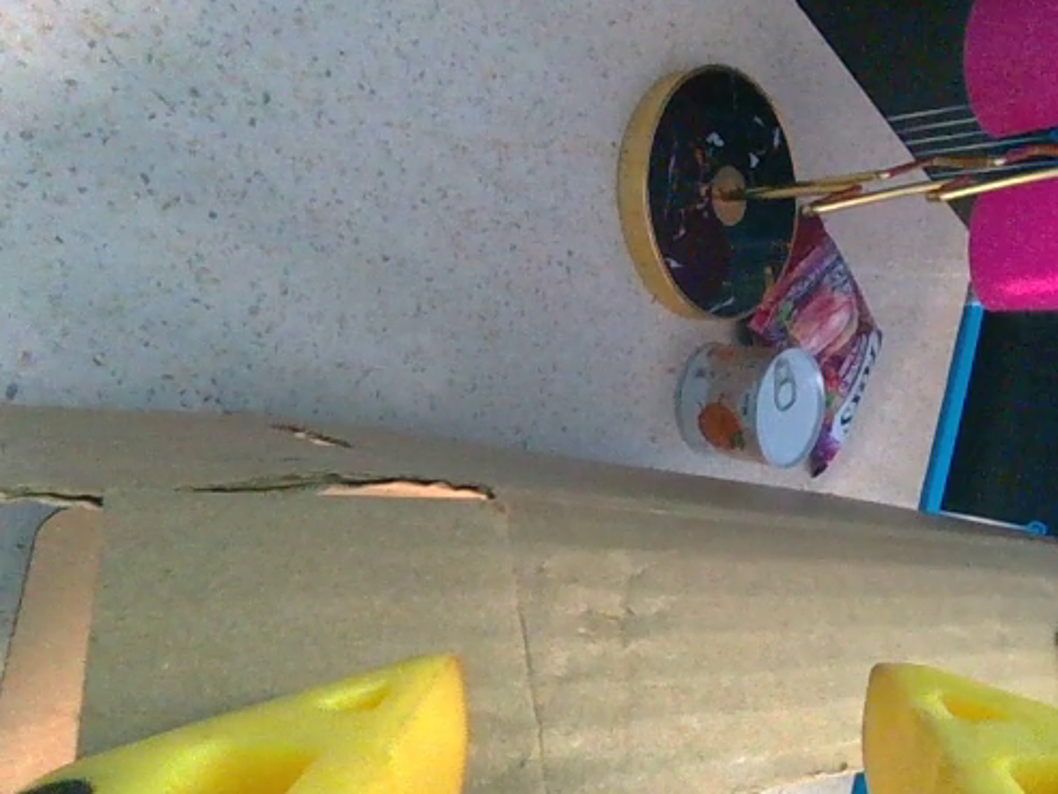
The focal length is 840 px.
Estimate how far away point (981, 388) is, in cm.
88.1
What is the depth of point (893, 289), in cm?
73.1
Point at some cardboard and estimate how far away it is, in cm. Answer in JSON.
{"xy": [669, 640], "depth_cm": 12.1}
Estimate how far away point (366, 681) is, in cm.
8.2
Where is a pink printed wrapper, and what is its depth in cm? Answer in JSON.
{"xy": [813, 310], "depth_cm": 59.5}
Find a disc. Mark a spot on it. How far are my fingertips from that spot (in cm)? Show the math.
Where the fingertips would meet: pixel (665, 704), depth ≈ 9.3 cm
Disc: pixel (704, 138), depth ≈ 49.8 cm
Forward = object depth - fingertip depth = 49.8 - 9.3 = 40.5 cm
Right of the fingertips ≈ 2.9 cm
Down from the fingertips ≈ -18.8 cm
Distance = sqrt(forward^2 + right^2 + down^2) = sqrt(40.5^2 + 2.9^2 + (-18.8)^2) = 44.7 cm
